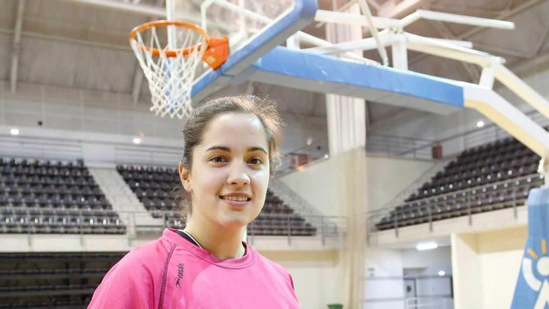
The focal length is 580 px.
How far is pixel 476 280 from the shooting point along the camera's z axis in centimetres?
1280

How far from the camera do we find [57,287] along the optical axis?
41.2ft

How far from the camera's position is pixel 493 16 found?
15.0 m

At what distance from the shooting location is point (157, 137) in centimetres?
1797

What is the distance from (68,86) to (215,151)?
1681cm

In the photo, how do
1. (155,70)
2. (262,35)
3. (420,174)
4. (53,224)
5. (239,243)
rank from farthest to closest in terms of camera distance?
(420,174)
(53,224)
(155,70)
(262,35)
(239,243)

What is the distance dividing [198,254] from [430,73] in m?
17.1

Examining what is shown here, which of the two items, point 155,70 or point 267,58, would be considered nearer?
point 267,58

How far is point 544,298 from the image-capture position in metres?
5.43

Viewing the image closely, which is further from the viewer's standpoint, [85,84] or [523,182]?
[85,84]

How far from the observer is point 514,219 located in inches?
438

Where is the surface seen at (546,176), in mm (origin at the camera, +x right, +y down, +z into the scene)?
(2611, 210, 5570)

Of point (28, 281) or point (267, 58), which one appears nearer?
point (267, 58)

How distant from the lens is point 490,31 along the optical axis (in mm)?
15594

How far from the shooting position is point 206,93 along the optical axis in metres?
6.23

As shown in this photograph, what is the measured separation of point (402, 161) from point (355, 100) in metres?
4.15

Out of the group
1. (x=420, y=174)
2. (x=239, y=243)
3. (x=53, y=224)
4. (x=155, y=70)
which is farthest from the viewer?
(x=420, y=174)

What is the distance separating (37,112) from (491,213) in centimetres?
1238

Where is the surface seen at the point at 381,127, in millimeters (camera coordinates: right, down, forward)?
(3636, -912, 19703)

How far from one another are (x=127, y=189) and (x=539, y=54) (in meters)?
11.4

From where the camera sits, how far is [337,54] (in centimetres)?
679

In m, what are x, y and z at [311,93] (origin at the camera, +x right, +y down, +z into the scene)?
(1.26, -2.08, 19.73)

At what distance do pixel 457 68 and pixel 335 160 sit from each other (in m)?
5.63
